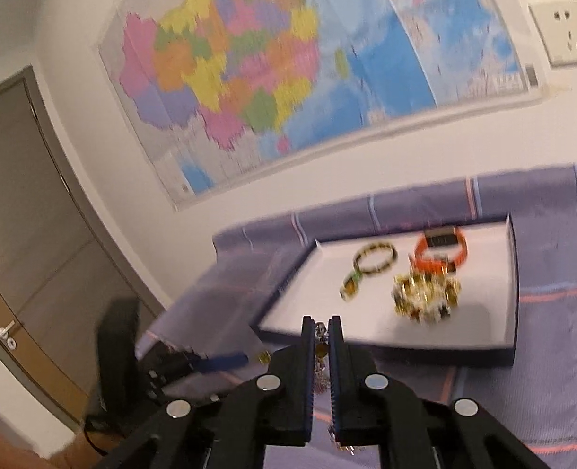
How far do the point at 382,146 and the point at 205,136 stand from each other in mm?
398

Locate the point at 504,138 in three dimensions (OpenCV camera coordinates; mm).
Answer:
(287, -137, 299)

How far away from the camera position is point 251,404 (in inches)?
2.58

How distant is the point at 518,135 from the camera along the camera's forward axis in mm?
283

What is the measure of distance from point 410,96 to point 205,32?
0.402m

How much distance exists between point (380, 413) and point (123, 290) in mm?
1669

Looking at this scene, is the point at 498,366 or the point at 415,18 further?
the point at 415,18

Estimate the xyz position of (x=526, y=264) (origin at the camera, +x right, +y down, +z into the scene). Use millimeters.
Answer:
(250, 29, 231)

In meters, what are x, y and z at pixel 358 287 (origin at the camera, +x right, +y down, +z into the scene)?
(0.088, 0.066, 0.357)

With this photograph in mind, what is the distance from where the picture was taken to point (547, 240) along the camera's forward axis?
0.233m

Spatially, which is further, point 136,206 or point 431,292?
point 136,206

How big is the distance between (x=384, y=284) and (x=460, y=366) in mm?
156

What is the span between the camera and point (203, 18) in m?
0.431

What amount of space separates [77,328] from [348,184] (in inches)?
60.31

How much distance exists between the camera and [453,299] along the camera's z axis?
0.249 meters

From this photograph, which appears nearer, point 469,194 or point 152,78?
point 469,194

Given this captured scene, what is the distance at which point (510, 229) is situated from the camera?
26.3cm

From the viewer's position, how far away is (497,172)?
329 mm

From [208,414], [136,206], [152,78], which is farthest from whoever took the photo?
[136,206]

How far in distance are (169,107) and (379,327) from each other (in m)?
0.667

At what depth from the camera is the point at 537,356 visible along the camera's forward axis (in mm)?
152

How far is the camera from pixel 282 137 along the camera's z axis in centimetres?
51.3

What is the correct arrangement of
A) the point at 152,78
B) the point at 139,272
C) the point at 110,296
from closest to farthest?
the point at 152,78
the point at 110,296
the point at 139,272
